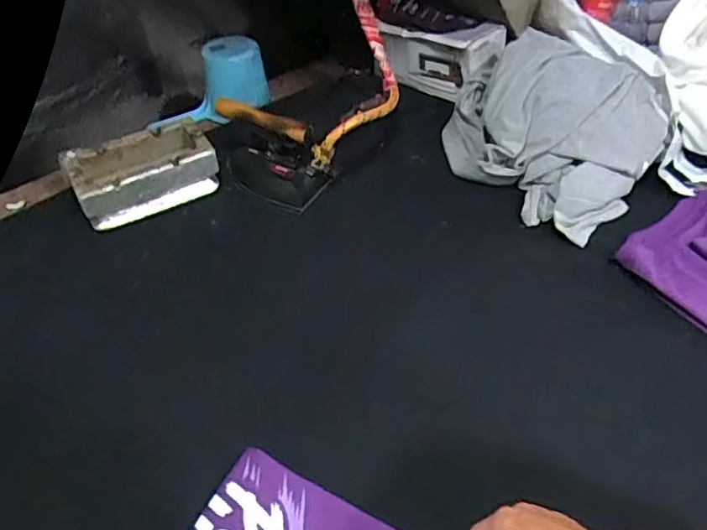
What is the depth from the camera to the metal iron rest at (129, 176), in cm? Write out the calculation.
Edge pixels: (73, 192), (216, 153)
Actual size across the line of sight ≈ 24.5 cm
Size in pixels = √((216 - 73)² + (192 - 153)²) = 148 px
Focal length ≈ 600 px
Distance = focal length · actual size / size in pixels = 600 · 24.5 / 148 = 99.3 cm
